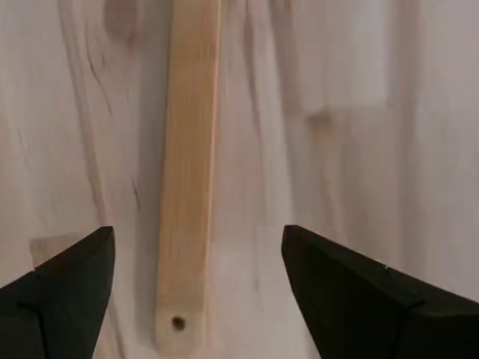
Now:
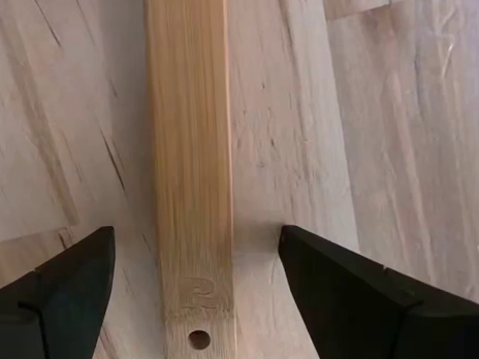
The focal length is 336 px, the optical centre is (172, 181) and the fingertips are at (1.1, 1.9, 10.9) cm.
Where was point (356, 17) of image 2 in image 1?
[304, 118]
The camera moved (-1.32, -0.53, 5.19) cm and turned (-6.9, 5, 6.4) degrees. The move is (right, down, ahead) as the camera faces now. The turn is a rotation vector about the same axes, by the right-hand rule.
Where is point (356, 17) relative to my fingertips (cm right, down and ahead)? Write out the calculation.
Same point in image 1: (304, 118)
Lens distortion: small
With the camera's turn undone = (304, 118) rotated by (6.9, -5, -6.4) degrees = (265, 65)
Shift in x = 265 - 356 = -91 px
Pixels from centre = 265 - 172 = 93 px
Depth = (focal length * move right - pixels from centre * move ahead) / shift = (336 * (-1.32) - 93 * 5.19) / (-91) = (-443.52 - 482.67) / (-91) = -926.19 / (-91) = 10.2 cm
Right of the camera ~ 5.7 cm
Down from the camera ~ -5.1 cm
Offset = (right, down, depth) - fingertips = (5.7, -5.1, 10.2) - (1.1, 1.9, 10.9) = (4.6, -7.0, -0.7) cm
Would the fingertips close on that exact spot? no
